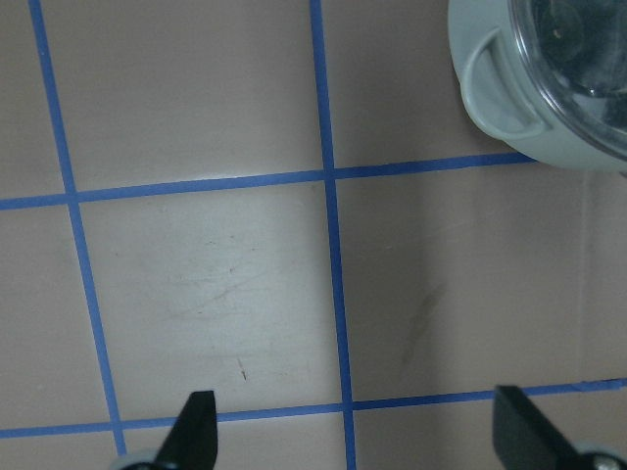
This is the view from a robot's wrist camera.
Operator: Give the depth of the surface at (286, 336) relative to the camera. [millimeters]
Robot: 449 millimeters or so.
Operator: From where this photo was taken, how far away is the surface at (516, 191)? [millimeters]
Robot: It's roughly 421 millimeters from the lens.
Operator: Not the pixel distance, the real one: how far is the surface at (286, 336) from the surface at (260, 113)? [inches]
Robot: Approximately 8.5 inches.
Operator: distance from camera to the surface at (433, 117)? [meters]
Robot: The camera is 0.406 meters from the surface at (433, 117).
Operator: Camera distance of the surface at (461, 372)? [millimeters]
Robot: Depth: 459 millimeters.
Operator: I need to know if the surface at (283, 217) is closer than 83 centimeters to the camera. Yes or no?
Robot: yes
